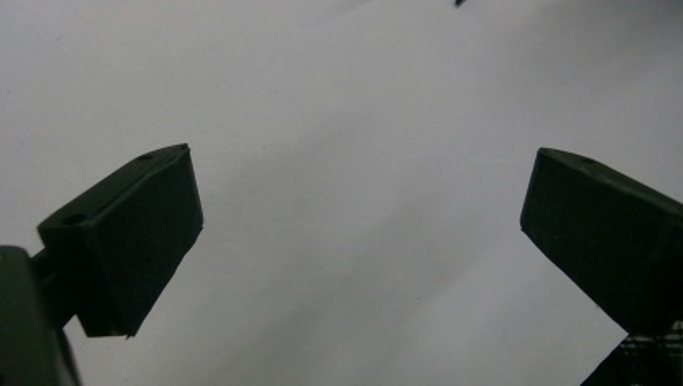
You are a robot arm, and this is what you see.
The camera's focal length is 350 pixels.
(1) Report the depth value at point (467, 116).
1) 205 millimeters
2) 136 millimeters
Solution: 1)
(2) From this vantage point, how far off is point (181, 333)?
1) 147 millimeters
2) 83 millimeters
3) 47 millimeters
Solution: 1)
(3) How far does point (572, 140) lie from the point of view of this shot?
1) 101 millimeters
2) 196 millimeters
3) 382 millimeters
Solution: 2)
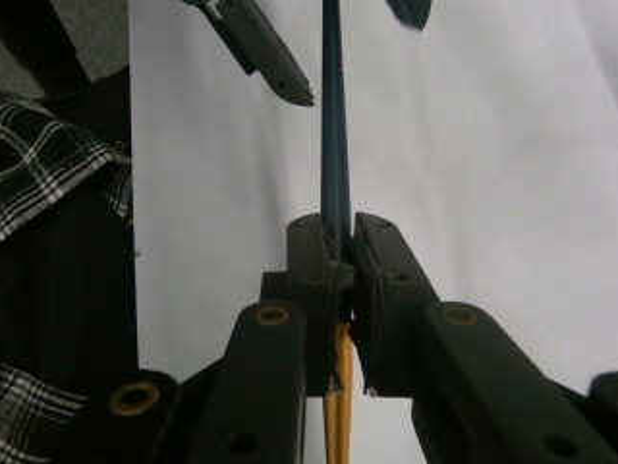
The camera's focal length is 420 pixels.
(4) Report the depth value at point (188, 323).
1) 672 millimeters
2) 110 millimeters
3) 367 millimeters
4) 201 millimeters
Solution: 4)
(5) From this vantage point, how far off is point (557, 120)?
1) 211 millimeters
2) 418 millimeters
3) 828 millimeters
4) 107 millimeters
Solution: 1)
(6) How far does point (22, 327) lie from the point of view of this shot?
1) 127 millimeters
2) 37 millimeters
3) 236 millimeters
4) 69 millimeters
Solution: 3)
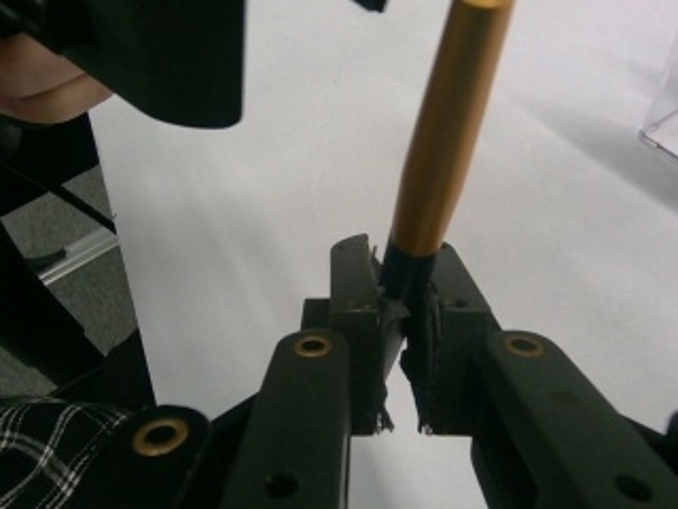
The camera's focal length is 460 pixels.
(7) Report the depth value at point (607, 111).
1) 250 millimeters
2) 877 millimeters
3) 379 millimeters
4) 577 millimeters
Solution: 1)
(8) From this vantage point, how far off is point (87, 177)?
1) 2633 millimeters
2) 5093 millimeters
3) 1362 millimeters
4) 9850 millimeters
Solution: 3)
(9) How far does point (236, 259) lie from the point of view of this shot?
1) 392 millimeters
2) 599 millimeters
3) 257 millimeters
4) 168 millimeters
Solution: 3)
